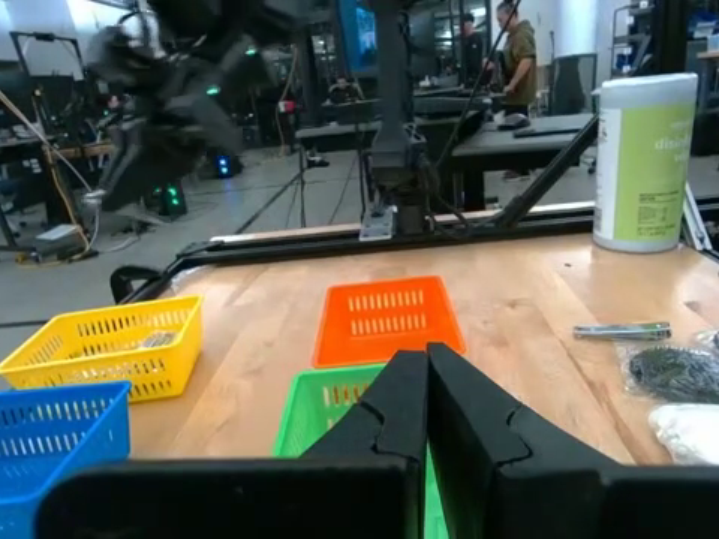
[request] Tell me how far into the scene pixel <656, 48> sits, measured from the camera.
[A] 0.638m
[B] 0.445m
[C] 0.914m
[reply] [A] 0.638m
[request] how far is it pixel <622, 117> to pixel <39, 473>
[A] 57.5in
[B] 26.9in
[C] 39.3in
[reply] [B] 26.9in
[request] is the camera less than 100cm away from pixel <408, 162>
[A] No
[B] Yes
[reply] [B] Yes
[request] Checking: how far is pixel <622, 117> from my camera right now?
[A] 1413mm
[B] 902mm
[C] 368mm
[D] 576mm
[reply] [D] 576mm
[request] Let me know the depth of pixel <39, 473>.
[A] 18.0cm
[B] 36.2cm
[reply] [B] 36.2cm
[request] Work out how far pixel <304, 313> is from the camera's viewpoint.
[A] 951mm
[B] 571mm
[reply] [B] 571mm
